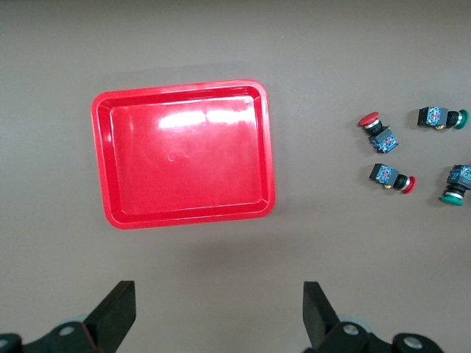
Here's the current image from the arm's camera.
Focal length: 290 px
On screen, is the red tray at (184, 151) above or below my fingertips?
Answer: above
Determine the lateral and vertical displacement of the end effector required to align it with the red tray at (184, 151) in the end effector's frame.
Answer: left 0.097 meters; up 0.083 meters
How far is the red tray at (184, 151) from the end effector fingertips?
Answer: around 0.432 meters
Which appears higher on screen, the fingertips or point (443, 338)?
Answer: the fingertips
